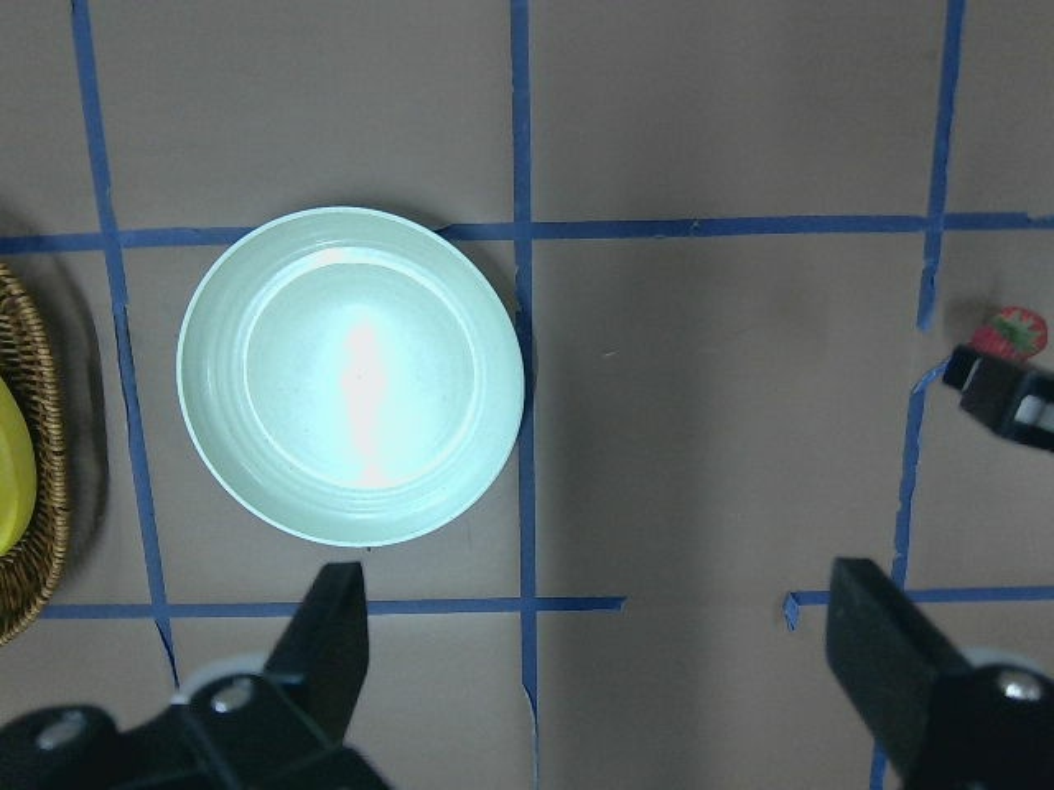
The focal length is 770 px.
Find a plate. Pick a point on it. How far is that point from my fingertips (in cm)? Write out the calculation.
Where the fingertips would meet: at (595, 579), depth ~ 15.9 cm
Plate: at (353, 372), depth ~ 45.7 cm
Ahead = object depth - fingertip depth = 45.7 - 15.9 = 29.8 cm
Right of the fingertips ~ -12.2 cm
Down from the fingertips ~ -5.0 cm
Straight-line distance = sqrt(ahead**2 + right**2 + down**2) = sqrt(29.8**2 + (-12.2)**2 + (-5.0)**2) = 32.6 cm
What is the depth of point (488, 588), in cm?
49.6
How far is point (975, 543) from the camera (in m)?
0.494
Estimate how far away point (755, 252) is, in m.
0.449
